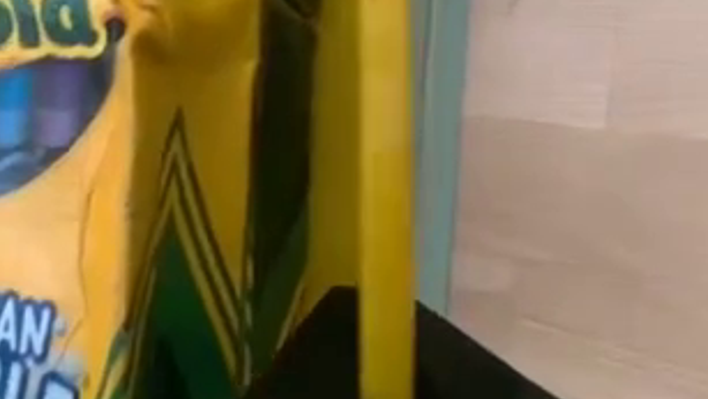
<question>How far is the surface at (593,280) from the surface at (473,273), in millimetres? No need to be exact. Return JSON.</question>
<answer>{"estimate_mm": 40}</answer>
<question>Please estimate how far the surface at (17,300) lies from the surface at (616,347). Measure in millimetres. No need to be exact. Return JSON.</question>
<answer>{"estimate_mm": 210}</answer>
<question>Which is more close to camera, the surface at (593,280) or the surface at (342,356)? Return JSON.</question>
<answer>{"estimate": "surface at (342,356)"}</answer>
